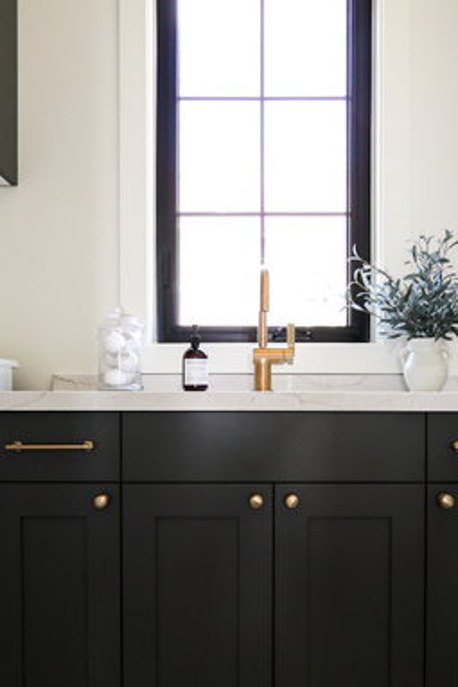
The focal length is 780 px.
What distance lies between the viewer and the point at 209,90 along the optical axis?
2.43 metres

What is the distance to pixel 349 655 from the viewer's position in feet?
5.26

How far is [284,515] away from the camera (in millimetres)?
1635

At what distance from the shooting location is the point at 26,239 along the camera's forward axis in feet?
7.42

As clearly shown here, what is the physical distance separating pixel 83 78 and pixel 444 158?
105cm

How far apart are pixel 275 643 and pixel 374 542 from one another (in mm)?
303

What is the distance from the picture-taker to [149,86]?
2.32m

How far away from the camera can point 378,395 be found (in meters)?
1.64

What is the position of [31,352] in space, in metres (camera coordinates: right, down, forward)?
(-0.56, 0.03, 2.23)

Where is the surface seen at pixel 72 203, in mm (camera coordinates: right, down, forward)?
(-445, -394, 2272)

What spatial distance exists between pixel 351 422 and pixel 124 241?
0.94 meters

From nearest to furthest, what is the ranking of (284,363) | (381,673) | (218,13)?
(381,673) < (284,363) < (218,13)

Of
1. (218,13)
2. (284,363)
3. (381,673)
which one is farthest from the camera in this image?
(218,13)

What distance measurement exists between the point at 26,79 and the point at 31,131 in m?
0.15

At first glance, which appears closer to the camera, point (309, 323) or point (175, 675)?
point (175, 675)

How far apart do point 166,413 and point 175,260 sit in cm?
82

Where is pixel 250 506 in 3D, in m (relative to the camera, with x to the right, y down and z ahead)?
(0.05, 0.35, 1.64)

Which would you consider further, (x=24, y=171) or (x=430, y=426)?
(x=24, y=171)

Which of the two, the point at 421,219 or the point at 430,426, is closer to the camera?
the point at 430,426

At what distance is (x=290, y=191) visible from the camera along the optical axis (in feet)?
7.89

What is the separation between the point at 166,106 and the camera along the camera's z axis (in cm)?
241

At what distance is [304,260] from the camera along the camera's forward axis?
7.79 ft

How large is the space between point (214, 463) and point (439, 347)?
27.0 inches
